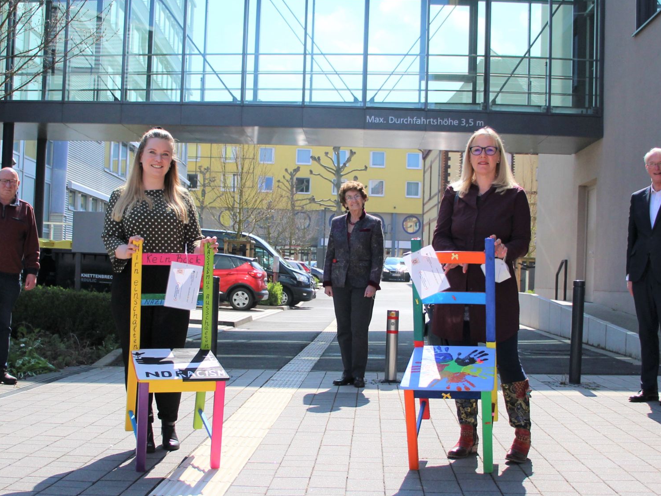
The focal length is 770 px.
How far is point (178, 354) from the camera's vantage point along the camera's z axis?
436 cm

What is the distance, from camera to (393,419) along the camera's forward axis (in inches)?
222

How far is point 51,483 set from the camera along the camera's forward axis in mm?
3845

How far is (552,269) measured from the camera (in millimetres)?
19805

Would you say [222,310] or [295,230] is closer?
[222,310]

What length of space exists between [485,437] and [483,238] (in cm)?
112

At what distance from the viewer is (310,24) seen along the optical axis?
1623 cm

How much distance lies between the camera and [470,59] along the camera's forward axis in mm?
16141

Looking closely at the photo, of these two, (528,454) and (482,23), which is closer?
(528,454)

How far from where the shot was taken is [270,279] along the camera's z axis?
24497 mm

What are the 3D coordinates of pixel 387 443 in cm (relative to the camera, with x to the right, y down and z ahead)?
(36, 124, 484)

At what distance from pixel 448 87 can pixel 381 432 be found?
39.4ft

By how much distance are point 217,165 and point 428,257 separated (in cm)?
4184

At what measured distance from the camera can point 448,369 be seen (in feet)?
13.3

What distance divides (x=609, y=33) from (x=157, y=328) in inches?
551

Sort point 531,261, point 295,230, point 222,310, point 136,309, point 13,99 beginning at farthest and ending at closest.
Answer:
1. point 295,230
2. point 531,261
3. point 222,310
4. point 13,99
5. point 136,309

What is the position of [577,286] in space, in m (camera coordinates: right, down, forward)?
(2.45, 0.38, 7.60)

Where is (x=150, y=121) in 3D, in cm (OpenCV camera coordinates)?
(-360, -254, 1534)

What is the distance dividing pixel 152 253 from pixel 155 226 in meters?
0.24

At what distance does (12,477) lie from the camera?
13.0 feet

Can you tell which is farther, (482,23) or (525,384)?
(482,23)

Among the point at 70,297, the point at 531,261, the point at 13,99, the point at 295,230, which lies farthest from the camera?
the point at 295,230

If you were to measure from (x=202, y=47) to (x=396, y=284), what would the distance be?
3570 centimetres
